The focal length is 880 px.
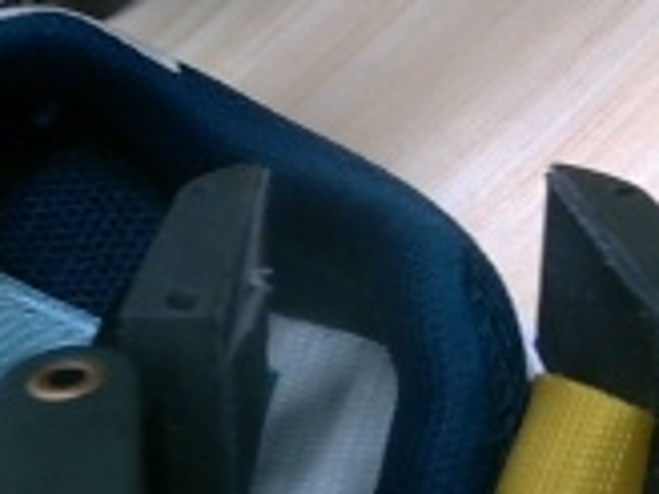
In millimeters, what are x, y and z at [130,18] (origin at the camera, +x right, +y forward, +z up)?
(-48, 207, 55)

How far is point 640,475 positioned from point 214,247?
0.045 meters

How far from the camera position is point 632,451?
0.082 metres

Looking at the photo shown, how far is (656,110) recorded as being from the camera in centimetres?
20.5

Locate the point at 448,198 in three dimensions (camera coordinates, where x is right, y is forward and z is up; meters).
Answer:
(0.027, 0.197, 0.011)

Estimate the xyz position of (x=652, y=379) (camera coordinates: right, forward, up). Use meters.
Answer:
(0.029, 0.079, -0.012)

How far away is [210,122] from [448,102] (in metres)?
0.070

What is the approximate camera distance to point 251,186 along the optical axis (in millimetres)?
100

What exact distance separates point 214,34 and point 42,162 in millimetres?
59

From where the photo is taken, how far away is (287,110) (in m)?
0.202

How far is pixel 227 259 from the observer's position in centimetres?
8.3

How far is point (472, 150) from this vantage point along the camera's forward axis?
201 mm

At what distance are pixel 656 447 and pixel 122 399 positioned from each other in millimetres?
48

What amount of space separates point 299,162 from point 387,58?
2.59 inches

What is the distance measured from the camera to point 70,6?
0.198 metres

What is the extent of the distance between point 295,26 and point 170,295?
0.144 meters

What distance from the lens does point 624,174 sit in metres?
0.200

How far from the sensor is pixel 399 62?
20.7 centimetres
